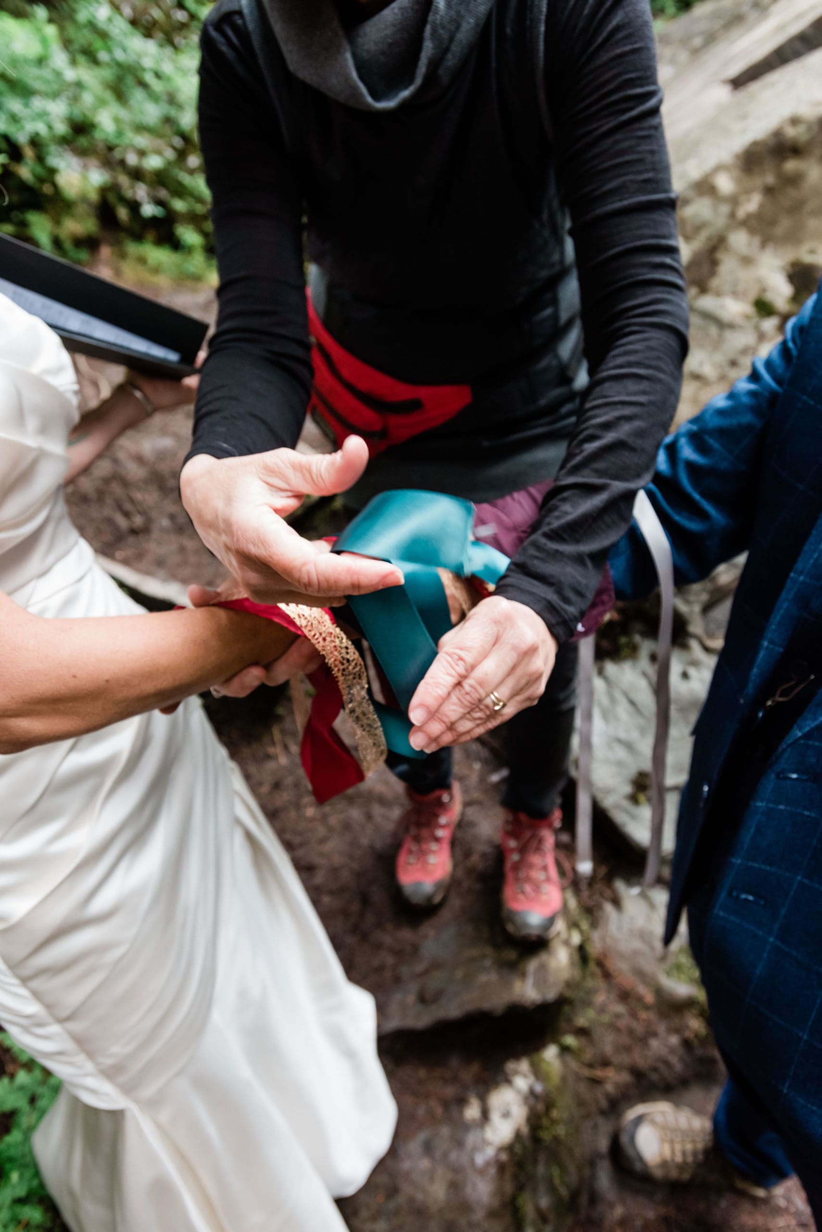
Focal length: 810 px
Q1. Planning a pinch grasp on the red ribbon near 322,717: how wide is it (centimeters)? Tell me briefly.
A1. About 3 centimeters across.

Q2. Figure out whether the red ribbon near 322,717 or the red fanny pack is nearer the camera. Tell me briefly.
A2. The red ribbon, I think.

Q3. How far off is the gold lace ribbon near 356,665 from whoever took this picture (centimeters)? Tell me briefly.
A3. Approximately 64 centimeters.

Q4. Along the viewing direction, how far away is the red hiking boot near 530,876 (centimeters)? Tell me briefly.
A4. About 117 centimeters from the camera.

